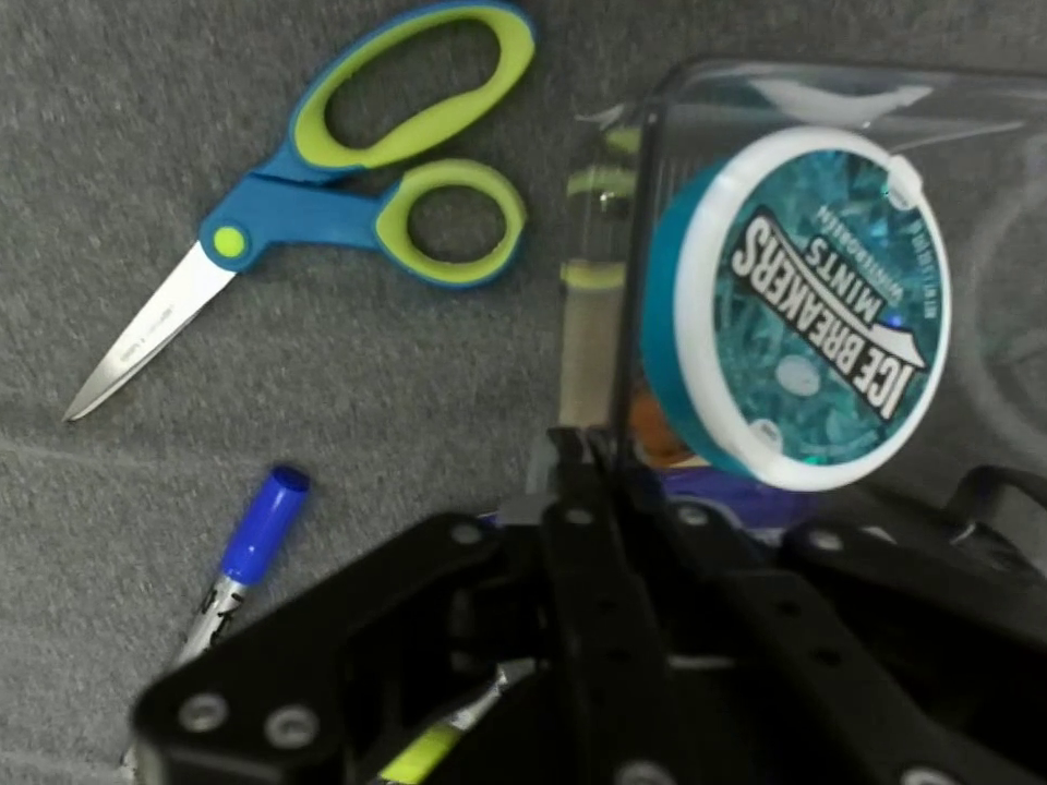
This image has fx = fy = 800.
Prompt: How wide must the gripper open to fit around the round mint container?
a: 0.200m
b: 0.342m
c: 0.068m
d: 0.117m
Response: c

